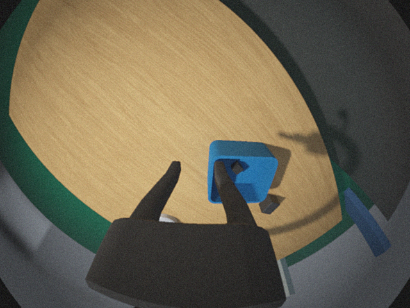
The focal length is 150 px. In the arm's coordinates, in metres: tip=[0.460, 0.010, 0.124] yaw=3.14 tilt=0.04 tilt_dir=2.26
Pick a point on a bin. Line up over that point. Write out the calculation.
Bin: at (252, 174)
Spot straight below the gripper: (200, 115)
Gap right in the image ≈ 0.142 m
Gap up in the image ≈ -0.163 m
Image right, in the arm's axes = (cos(yaw), sin(yaw)) = (cos(3.14), sin(3.14)) = (-1.000, 0.002)
Image up, in the arm's axes = (-sin(yaw), cos(yaw)) = (-0.002, -1.000)
Move = gap right × image right + gap up × image up = 0.142 × (-1.000, 0.002) + (-0.163) × (-0.002, -1.000) = (-0.142, 0.163) m
Target = tip + move = (0.460, 0.010) + (-0.142, 0.163) = (0.318, 0.173) m
Length of the move = √((-0.142)² + 0.163²) = 0.216 m
Lined up to begin with (within 0.02 m)? 0.216 ≥ 0.02, so no
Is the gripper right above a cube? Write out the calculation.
Cube: at (236, 167)
Spot straight below the gripper: (200, 115)
Gap right in the image ≈ 0.087 m
Gap up in the image ≈ -0.124 m
Image right, in the arm's axes = (cos(yaw), sin(yaw)) = (cos(3.14), sin(3.14)) = (-1.000, 0.002)
Image up, in the arm's axes = (-sin(yaw), cos(yaw)) = (-0.002, -1.000)
Move = gap right × image right + gap up × image up = 0.087 × (-1.000, 0.002) + (-0.124) × (-0.002, -1.000) = (-0.087, 0.124) m
Target = tip + move = (0.460, 0.010) + (-0.087, 0.124) = (0.373, 0.134) m
Length of the move = √((-0.087)² + 0.124²) = 0.151 m
Lined up (within 0.02 m)? 0.151 ≥ 0.02, so no
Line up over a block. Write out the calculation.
Block: at (269, 204)
Spot straight below the gripper: (200, 115)
Gap right in the image ≈ 0.207 m
Gap up in the image ≈ -0.258 m
Image right, in the arm's axes = (cos(yaw), sin(yaw)) = (cos(3.14), sin(3.14)) = (-1.000, 0.002)
Image up, in the arm's axes = (-sin(yaw), cos(yaw)) = (-0.002, -1.000)
Move = gap right × image right + gap up × image up = 0.207 × (-1.000, 0.002) + (-0.258) × (-0.002, -1.000) = (-0.206, 0.258) m
Target = tip + move = (0.460, 0.010) + (-0.206, 0.258) = (0.254, 0.268) m
Length of the move = √((-0.206)² + 0.258²) = 0.330 m
Lined up to begin with (within 0.02 m)? 0.330 ≥ 0.02, so no
